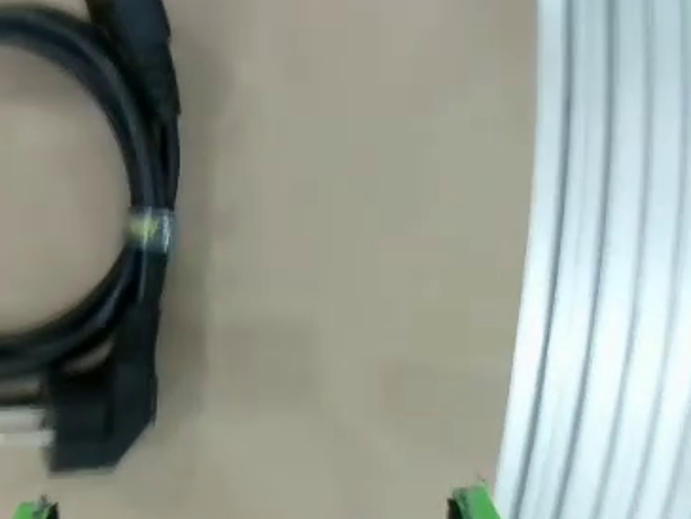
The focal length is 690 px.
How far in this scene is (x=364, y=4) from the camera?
0.25m

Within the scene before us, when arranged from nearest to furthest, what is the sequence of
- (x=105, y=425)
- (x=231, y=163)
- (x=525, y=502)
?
(x=105, y=425) < (x=231, y=163) < (x=525, y=502)

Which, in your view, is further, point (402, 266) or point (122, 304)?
point (402, 266)

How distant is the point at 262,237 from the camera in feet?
0.81

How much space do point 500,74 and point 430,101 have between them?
0.03 meters

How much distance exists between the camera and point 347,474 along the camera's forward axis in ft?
0.83

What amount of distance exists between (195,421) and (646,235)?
1.035ft

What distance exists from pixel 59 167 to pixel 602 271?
0.33 meters

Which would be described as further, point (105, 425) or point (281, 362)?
point (281, 362)

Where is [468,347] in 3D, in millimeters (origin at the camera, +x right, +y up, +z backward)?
(47, -33, -258)

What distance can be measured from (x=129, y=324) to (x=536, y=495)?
310mm

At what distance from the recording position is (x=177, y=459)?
24.7 centimetres

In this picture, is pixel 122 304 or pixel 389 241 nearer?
pixel 122 304

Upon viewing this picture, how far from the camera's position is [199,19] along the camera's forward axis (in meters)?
0.24

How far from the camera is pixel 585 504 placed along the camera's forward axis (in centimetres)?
42.5

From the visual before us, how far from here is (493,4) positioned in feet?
0.83

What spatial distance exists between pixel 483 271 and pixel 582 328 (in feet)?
0.63

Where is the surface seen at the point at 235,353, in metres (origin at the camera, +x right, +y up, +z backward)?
(-0.040, -0.034, -0.248)

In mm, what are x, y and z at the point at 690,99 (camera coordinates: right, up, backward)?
(234, 112, -419)

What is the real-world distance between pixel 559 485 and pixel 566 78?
26.0 cm

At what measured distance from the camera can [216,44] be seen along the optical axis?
0.800 feet

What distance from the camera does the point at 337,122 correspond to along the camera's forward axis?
0.819ft

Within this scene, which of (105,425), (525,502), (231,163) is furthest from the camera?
(525,502)
